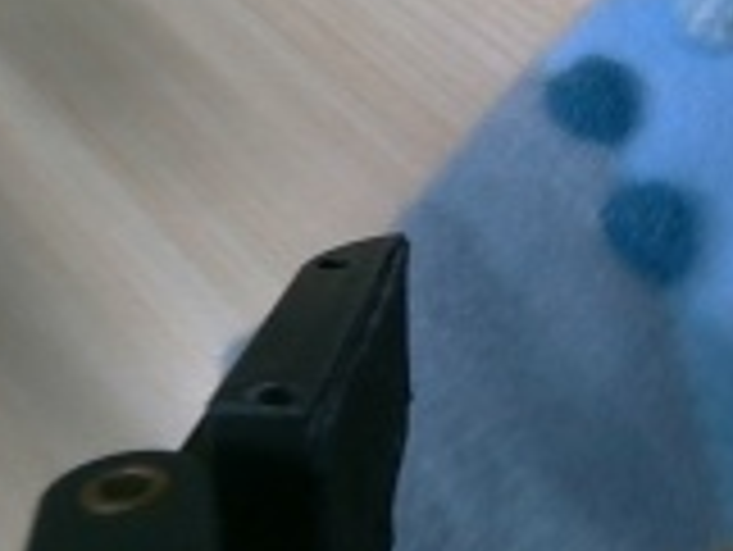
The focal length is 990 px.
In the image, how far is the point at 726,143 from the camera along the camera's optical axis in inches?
4.76

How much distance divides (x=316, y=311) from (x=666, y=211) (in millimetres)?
44

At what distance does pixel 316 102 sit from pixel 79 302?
56mm

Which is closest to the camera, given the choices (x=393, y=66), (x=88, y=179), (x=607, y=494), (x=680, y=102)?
(x=607, y=494)

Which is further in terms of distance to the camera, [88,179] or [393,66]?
[88,179]

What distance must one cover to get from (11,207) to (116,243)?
0.026 meters

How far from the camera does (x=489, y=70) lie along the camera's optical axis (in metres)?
0.165

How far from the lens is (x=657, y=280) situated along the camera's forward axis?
0.349 feet

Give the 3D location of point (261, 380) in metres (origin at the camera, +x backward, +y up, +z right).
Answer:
(-0.075, -0.008, -0.007)

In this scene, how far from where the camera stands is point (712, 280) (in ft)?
0.344

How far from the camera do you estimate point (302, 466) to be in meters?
0.070

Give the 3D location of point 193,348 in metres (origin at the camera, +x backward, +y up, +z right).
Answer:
(-0.178, -0.012, -0.029)

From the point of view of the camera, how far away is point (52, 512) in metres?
0.068

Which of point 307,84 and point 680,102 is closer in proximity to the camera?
point 680,102

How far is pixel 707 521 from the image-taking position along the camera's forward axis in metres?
0.096

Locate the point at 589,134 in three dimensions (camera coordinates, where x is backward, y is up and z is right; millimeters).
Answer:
(-117, 17, 27)

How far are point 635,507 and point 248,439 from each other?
4.4 centimetres

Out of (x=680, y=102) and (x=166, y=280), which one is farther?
(x=166, y=280)

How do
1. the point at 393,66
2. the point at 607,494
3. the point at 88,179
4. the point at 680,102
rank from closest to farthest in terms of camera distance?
the point at 607,494, the point at 680,102, the point at 393,66, the point at 88,179

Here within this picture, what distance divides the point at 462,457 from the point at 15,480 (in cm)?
11.2

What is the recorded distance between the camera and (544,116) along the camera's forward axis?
0.120 m

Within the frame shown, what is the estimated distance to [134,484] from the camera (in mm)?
70

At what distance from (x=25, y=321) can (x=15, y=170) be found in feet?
0.098
